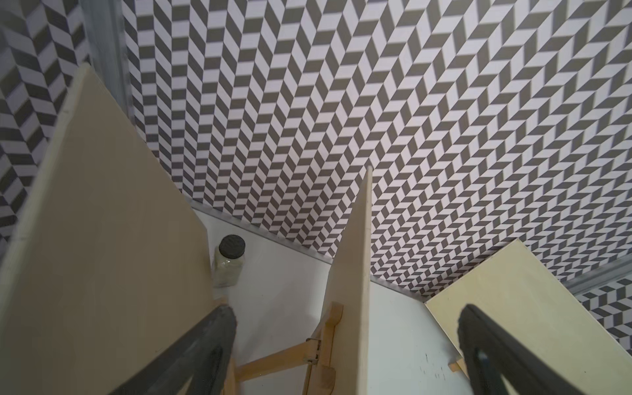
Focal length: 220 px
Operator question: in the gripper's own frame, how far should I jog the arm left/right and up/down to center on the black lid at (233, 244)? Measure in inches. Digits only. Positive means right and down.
[-7.3, 6.8]
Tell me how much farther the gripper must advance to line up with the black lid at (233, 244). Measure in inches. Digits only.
11.5
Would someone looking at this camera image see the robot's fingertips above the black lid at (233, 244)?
no
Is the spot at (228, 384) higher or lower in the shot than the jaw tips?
lower
